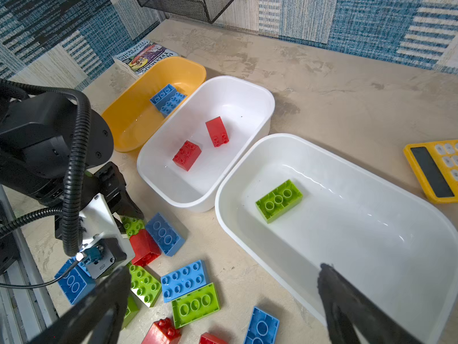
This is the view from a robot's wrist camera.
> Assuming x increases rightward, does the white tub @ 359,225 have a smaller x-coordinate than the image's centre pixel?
no
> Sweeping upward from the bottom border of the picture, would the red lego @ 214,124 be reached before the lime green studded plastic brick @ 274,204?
no
